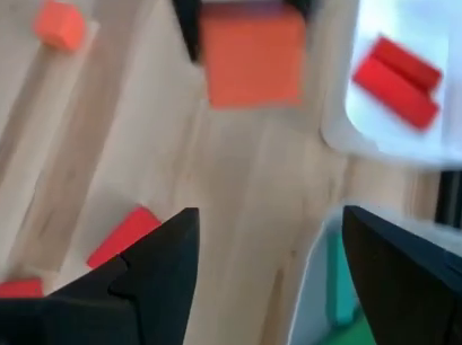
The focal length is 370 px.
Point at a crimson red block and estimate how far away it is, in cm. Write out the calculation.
Position in the image: (139, 223)
Edge pixels: (88, 258), (152, 214)
Size in pixels = √((152 − 88)² + (258 − 214)²) = 78 px
Real size ≈ 5.9 cm
Distance from the camera = focal length × real size ÷ size in pixels = 370 × 5.9 ÷ 78 = 28.0 cm
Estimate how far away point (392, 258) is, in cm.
7.7
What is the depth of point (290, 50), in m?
0.127
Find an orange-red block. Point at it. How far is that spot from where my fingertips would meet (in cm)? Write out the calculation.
Where the fingertips would meet: at (276, 220), depth ≈ 10.9 cm
Orange-red block: at (252, 32), depth ≈ 12.2 cm
Forward = object depth − fingertip depth = 12.2 − 10.9 = 1.3 cm
Right of the fingertips ≈ -0.7 cm
Down from the fingertips ≈ -6.1 cm
Total distance = √(forward² + right² + down²) = √(1.3² + (-0.7)² + (-6.1)²) = 6.3 cm
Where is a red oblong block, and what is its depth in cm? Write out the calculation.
Position in the image: (398, 58)
Edge pixels: (375, 43), (437, 85)
Size in pixels = √((437 − 375)² + (85 − 43)²) = 75 px
Real size ≈ 7.4 cm
Distance from the camera = focal length × real size ÷ size in pixels = 370 × 7.4 ÷ 75 = 36.5 cm
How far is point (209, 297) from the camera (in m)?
0.316
